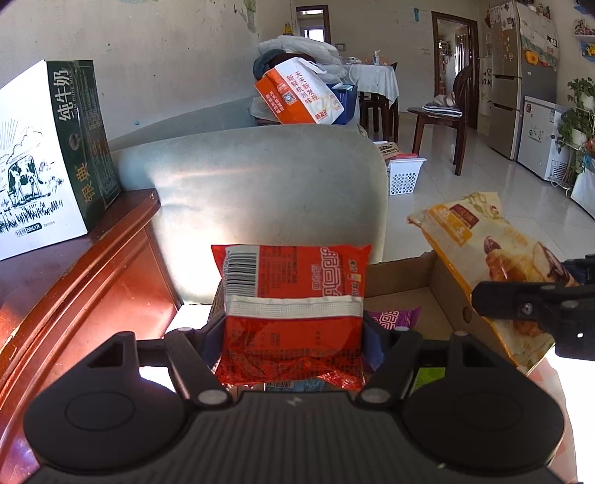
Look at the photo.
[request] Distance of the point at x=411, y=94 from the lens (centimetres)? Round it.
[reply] Depth: 358 centimetres.
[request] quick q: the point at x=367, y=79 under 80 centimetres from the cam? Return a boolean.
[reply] False
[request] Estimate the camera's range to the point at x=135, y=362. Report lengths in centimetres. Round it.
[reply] I'd estimate 7 centimetres.
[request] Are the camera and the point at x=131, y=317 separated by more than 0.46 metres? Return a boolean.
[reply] False
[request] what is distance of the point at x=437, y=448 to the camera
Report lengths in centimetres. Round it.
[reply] Somewhere near 4 centimetres.
